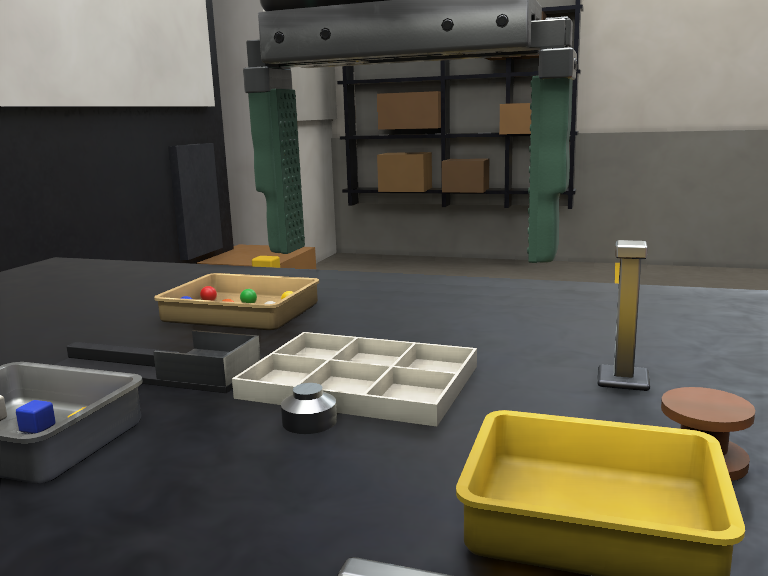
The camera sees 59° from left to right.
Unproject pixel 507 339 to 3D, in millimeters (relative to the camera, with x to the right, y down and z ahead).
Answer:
(157, 65, 862)

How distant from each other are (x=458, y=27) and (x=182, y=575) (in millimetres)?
369

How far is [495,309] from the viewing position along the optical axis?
3.257 feet

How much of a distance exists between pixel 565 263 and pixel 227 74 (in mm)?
2772

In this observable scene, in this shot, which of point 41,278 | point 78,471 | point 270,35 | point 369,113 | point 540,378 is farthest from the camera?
point 369,113

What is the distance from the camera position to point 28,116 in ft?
8.766

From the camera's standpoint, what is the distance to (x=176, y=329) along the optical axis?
3.100 ft

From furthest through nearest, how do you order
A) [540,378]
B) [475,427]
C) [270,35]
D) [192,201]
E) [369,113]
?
[369,113], [192,201], [540,378], [475,427], [270,35]

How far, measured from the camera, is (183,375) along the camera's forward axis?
732mm

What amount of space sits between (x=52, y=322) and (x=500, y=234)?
14.824 ft

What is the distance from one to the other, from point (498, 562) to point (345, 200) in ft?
17.269

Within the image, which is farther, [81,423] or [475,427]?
[475,427]

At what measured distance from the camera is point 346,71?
4.985 m

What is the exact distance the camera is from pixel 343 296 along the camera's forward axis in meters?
1.089

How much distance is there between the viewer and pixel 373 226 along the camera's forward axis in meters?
5.587

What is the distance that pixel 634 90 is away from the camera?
15.583ft

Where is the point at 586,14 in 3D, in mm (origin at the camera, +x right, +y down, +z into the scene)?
(1411, -1906, 4728)

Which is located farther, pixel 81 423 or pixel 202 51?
pixel 202 51

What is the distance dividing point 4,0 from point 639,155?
3.964 m

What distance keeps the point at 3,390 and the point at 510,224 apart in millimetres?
4774

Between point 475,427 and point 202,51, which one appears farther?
point 202,51

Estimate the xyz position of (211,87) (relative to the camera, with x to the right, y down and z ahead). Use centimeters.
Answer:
(-96.0, -111.6, 377.4)

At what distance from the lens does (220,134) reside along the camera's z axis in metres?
3.974
